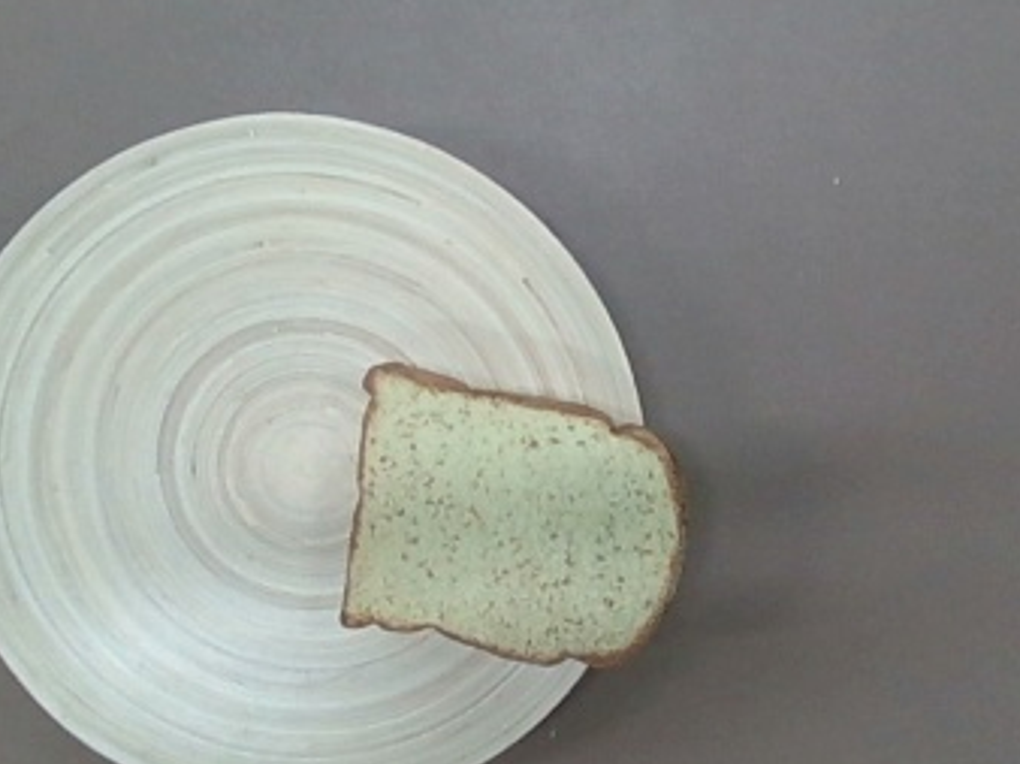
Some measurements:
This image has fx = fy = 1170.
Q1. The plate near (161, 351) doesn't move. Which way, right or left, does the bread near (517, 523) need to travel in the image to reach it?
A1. Left

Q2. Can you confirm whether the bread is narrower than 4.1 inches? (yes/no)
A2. No

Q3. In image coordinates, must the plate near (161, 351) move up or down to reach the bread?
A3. Down

